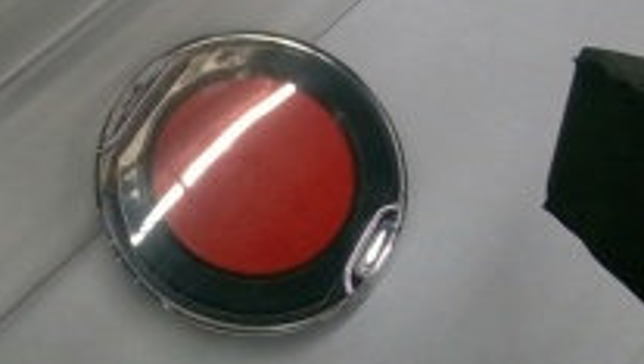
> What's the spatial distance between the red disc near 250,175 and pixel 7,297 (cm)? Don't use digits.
Five centimetres.
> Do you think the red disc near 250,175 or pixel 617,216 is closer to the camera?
Pixel 617,216.
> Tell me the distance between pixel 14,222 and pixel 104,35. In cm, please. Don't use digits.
Four centimetres.
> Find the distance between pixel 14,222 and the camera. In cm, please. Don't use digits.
Thirteen centimetres.
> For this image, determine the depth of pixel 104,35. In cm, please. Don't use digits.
Fourteen centimetres.
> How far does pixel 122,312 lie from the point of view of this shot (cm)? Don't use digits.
Thirteen centimetres.
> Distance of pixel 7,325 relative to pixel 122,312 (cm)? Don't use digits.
Two centimetres.
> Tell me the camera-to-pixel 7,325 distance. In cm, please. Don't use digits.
Twelve centimetres.
